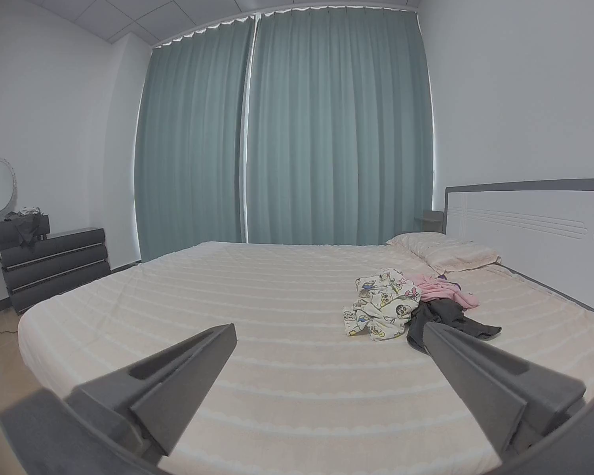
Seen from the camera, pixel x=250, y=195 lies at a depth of 1950 millimeters.
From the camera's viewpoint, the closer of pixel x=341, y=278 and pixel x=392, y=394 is pixel x=392, y=394.
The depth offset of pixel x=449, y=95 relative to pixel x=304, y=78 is -525 millimeters.
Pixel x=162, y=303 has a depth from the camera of 678 millimeters.
